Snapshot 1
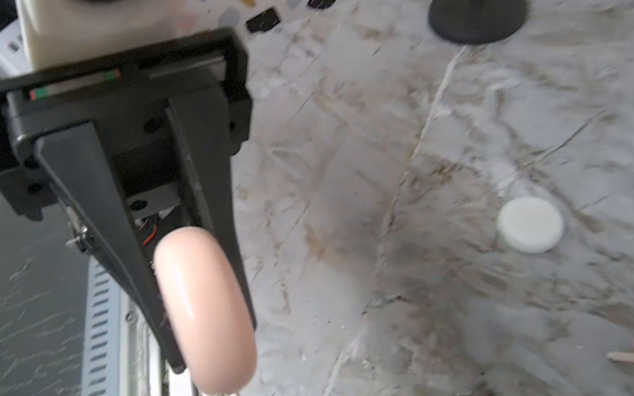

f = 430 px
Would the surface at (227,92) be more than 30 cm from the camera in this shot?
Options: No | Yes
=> No
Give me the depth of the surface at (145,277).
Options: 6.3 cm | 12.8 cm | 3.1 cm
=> 12.8 cm
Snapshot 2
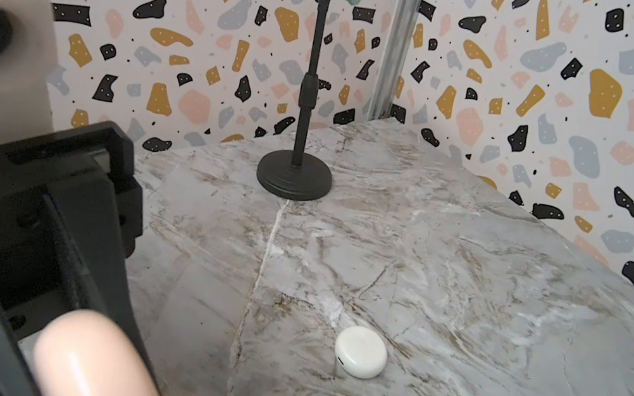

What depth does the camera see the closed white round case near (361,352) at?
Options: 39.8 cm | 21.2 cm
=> 39.8 cm
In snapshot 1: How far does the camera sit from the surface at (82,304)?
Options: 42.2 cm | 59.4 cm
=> 42.2 cm
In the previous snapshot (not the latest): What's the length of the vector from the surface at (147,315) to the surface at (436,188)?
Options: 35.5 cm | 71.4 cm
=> 35.5 cm
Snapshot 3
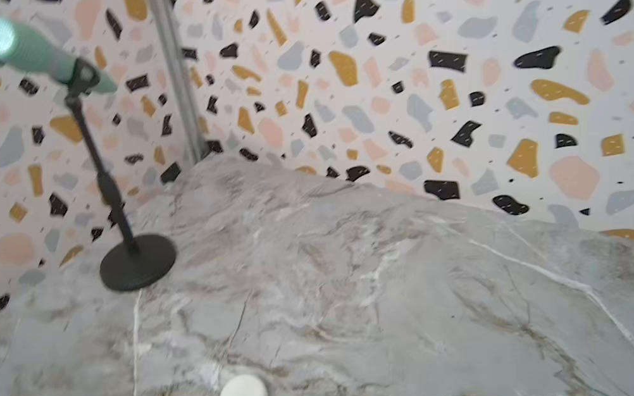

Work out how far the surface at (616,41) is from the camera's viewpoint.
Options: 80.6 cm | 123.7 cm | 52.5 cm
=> 52.5 cm
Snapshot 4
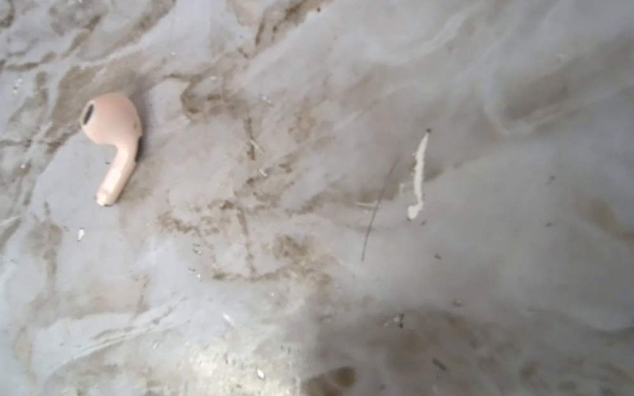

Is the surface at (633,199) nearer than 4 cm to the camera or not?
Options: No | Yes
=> No
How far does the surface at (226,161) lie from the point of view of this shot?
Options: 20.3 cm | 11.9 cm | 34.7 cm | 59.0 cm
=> 11.9 cm
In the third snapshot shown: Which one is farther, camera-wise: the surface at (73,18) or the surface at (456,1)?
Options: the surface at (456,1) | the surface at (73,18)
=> the surface at (73,18)
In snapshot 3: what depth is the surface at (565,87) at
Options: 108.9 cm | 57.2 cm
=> 57.2 cm
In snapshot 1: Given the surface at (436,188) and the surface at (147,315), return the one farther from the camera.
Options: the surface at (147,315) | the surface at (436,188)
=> the surface at (436,188)
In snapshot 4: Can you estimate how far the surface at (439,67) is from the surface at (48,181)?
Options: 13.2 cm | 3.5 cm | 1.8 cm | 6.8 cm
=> 13.2 cm
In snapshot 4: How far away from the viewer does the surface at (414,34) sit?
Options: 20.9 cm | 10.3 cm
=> 10.3 cm
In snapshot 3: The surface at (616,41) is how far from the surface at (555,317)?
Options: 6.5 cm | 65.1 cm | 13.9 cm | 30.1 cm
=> 30.1 cm
